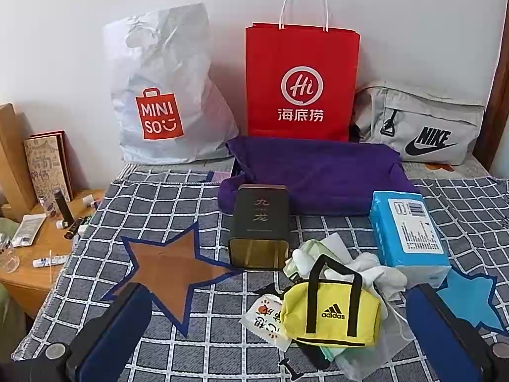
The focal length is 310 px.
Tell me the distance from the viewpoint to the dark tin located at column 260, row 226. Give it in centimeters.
39.8 centimeters
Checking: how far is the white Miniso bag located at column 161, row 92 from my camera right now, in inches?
19.3 inches
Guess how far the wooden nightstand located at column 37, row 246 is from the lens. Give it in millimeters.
614 millimeters
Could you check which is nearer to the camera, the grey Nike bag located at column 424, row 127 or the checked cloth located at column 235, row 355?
the checked cloth
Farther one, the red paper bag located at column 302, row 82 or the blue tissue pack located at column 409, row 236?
the red paper bag
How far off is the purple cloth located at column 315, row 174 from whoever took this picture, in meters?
0.602 meters
